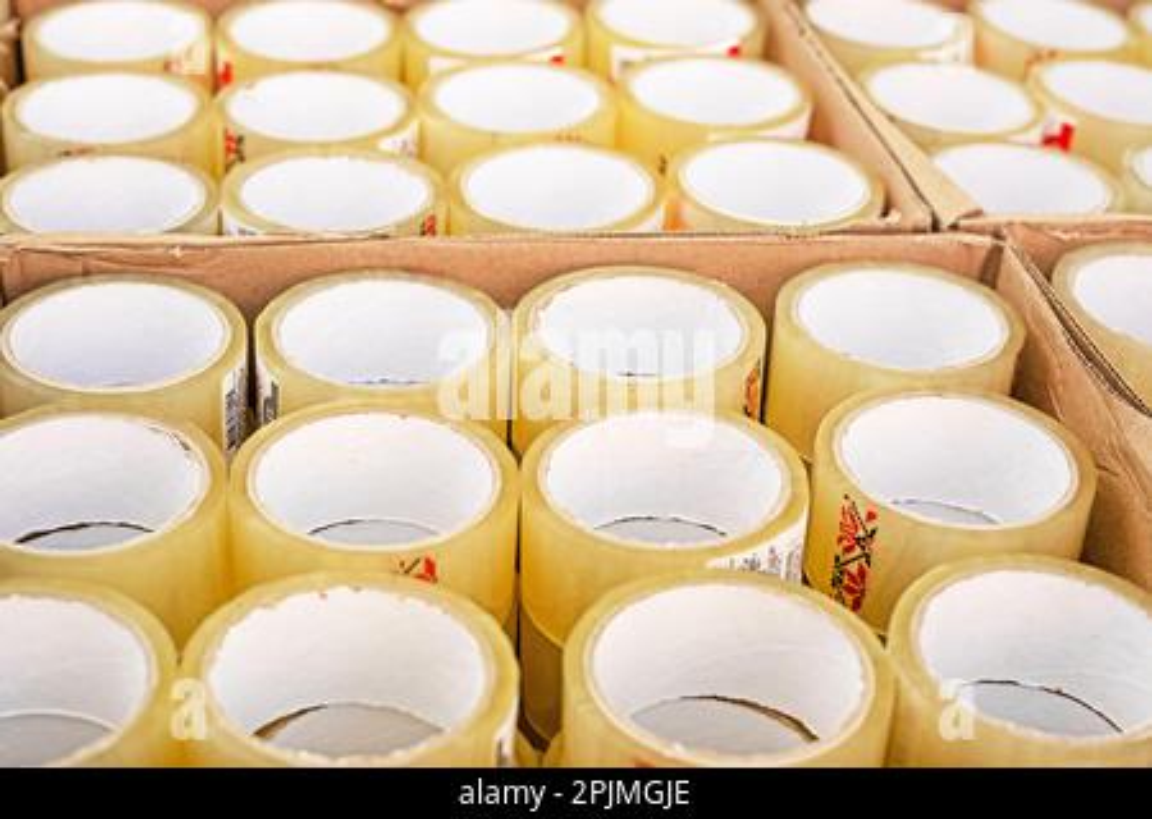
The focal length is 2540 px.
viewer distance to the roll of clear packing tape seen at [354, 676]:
71.2 cm
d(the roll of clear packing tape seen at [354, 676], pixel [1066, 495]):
22.8 cm
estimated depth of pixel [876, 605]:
76.9 cm
